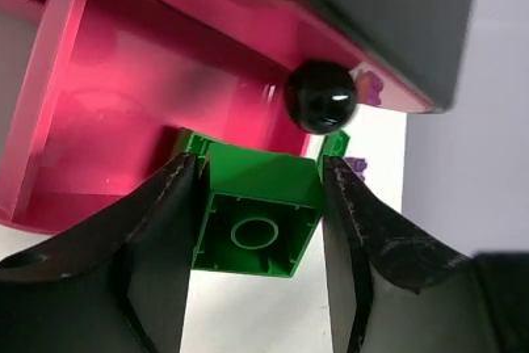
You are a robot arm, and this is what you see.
What forward distance along the gripper's pointing direction separates the fingertips from the black knob? The gripper's remaining advance to be level with the black knob is 0.047 meters.
From the tips of the fingers, how far is it to the green lego at pixel 264,209? The green lego at pixel 264,209 is located 0.013 meters from the end effector's fingertips.
Left or right: where is the black knob relative to the jaws? Horizontally, the black knob is offset from the gripper to the right.
